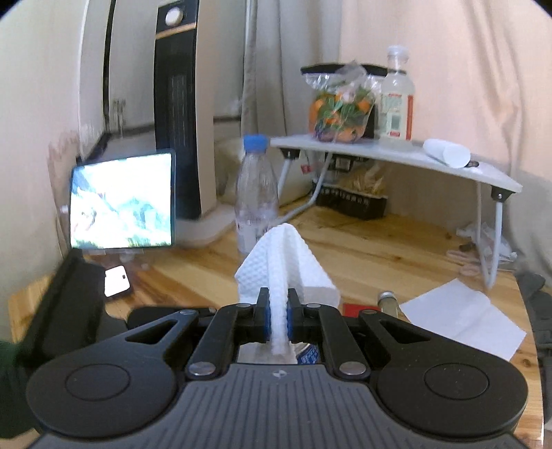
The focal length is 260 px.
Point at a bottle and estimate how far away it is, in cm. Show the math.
Position in the image: (255, 208)
Opposite edges: (236, 194), (277, 194)
Size in the image = 277 - 236 = 41 px
Real size ~ 5.8 cm
Depth = focal length * real size / size in the image = 260 * 5.8 / 41 = 36.8 cm
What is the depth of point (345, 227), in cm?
60.9
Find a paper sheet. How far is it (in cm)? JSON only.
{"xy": [453, 311], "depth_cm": 32.6}
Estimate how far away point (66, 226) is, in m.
0.41
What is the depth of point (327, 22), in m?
0.53
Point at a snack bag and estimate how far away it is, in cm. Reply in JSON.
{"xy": [342, 106], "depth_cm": 40.4}
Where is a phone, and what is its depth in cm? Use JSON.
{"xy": [117, 284], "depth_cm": 36.8}
